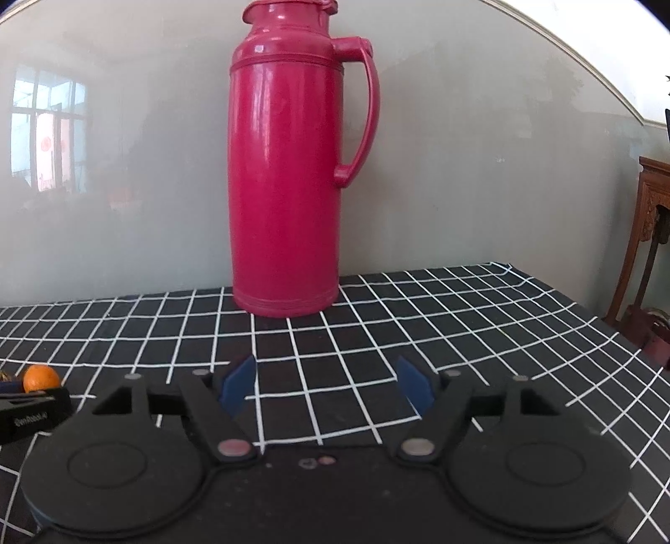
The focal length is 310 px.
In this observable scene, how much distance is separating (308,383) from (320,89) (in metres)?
0.282

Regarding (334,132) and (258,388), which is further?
(334,132)

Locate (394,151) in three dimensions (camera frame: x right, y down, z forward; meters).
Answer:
(0.100, -0.201, 0.432)

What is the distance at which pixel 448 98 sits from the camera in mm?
417

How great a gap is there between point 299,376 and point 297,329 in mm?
75

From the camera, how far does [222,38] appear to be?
0.307 metres

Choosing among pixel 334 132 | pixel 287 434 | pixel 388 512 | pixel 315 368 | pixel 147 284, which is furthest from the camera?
pixel 147 284

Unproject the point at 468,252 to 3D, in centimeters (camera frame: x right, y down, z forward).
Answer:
(26.1, -6.0, 53.4)

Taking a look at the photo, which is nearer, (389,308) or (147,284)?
(389,308)

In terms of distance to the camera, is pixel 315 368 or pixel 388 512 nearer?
pixel 388 512

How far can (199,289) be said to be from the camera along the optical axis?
1.407 feet

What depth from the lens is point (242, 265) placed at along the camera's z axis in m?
0.351

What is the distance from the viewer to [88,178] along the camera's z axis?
0.326 meters

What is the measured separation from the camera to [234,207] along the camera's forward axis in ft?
1.106

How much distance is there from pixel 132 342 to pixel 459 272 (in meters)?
0.484

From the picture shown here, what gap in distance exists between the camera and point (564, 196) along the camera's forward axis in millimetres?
560

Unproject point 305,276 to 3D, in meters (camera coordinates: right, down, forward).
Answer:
(-0.025, -0.009, 0.342)

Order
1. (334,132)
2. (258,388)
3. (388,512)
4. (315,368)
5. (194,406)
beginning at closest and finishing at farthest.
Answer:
(388,512) < (194,406) < (258,388) < (315,368) < (334,132)

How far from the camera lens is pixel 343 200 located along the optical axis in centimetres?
44.2

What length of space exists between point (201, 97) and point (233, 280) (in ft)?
0.829

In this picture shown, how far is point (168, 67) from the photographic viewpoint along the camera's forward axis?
30.3 centimetres

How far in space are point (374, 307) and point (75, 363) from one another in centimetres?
34.9

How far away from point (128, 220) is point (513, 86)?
705mm
